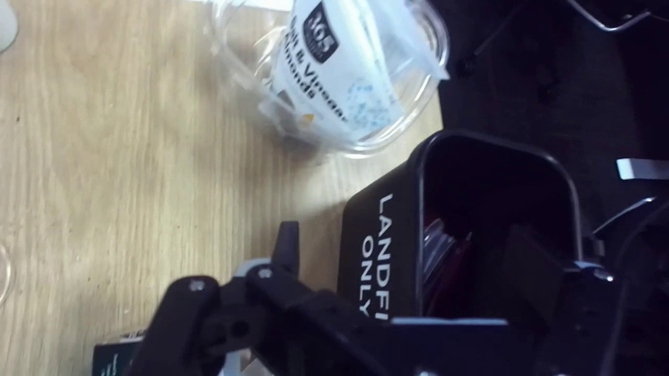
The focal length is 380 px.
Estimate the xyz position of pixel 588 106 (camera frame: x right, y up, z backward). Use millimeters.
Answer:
(990, 326, -1499)

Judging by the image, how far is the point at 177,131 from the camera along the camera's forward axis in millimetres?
341

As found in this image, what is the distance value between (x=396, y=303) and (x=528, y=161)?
5.19 inches

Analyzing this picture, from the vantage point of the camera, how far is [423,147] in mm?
228

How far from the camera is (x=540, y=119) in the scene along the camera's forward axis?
4.580 ft

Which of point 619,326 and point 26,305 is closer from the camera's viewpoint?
point 619,326

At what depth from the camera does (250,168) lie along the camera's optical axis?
35.8 centimetres

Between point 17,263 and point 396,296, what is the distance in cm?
27.5

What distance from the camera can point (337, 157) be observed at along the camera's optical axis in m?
0.39

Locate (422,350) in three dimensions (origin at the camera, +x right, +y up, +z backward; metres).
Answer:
(0.018, -0.033, -0.078)

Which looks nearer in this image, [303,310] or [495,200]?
[303,310]

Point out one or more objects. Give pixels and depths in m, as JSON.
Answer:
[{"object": "almond bag", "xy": [334, 68], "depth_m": 0.265}, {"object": "black bin", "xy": [397, 209], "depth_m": 0.239}]

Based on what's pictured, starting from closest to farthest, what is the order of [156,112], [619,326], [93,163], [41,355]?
1. [619,326]
2. [41,355]
3. [93,163]
4. [156,112]

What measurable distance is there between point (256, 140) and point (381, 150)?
5.24 inches

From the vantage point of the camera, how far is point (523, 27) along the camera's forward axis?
4.850 ft

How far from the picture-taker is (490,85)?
1354 mm

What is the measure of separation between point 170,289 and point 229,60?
30.7 centimetres

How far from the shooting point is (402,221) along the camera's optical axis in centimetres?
22.9
